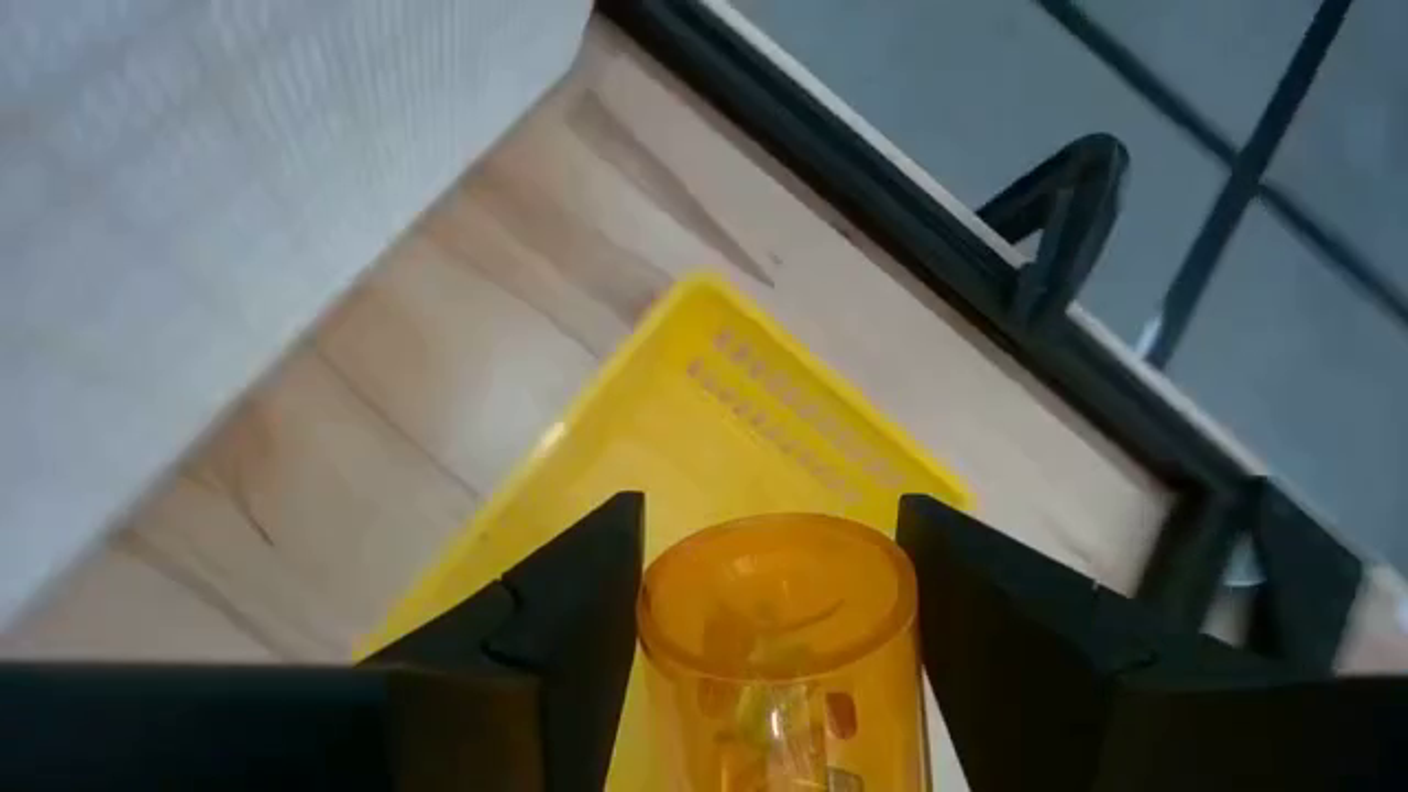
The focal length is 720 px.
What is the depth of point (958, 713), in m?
0.086
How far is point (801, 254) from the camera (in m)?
0.285
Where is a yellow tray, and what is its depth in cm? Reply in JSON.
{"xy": [705, 419], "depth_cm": 25.6}
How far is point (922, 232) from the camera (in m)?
0.284
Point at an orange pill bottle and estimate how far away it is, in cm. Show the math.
Location: (775, 628)
Endpoints: (643, 652), (918, 652)
Span in the image = 918 - 643 = 275 px
Physical span ≈ 3.4 cm
Distance from the camera = focal length × physical span / span in the image = 720 × 3.4 / 275 = 8.9 cm
